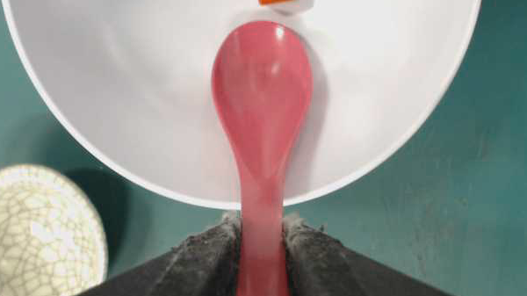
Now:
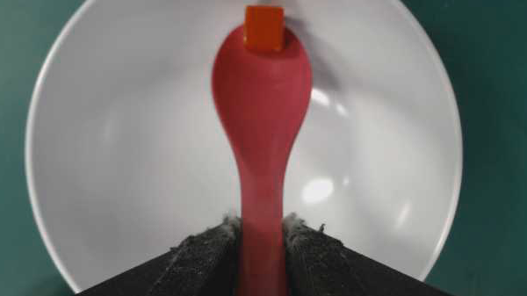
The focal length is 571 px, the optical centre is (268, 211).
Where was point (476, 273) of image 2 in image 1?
[482, 129]
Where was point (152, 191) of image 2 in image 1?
[141, 21]
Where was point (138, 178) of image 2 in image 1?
[126, 6]
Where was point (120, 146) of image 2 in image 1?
out of view
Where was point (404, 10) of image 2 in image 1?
out of view
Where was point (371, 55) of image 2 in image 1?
out of view
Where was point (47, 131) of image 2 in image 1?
out of view
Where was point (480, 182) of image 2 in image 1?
[497, 28]
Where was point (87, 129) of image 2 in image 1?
out of view
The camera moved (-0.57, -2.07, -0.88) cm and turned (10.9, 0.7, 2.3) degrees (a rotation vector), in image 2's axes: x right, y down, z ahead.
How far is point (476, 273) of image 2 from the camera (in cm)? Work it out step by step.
Match in image 1: (482, 129)
Lens distortion: small
Without the rotation = (482, 129) rotated by (-10.9, -0.7, -2.3) degrees = (471, 230)
Disparity in y = 230 − 273 = -43 px
Pixels from centre = 230 − 211 = 19 px
Depth = (focal length × move down − pixels from centre × move ahead) / disparity = (571 × (-2.07) − 19 × (-0.88)) / (-43) = (-1181.97 − (-16.72)) / (-43) = -1165.25 / (-43) = 27.1 cm
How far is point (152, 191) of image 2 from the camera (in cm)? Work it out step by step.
Match in image 1: (141, 21)
Lens distortion: small
Without the rotation = (141, 21) rotated by (-10.9, -0.7, -2.3) degrees = (134, 140)
Disparity in y = 140 − 191 = -51 px
Pixels from centre = 140 − 211 = -71 px
Depth = (focal length × move down − pixels from centre × move ahead) / disparity = (571 × (-2.07) − (-71) × (-0.88)) / (-51) = (-1181.97 − 62.48) / (-51) = -1244.45 / (-51) = 24.4 cm
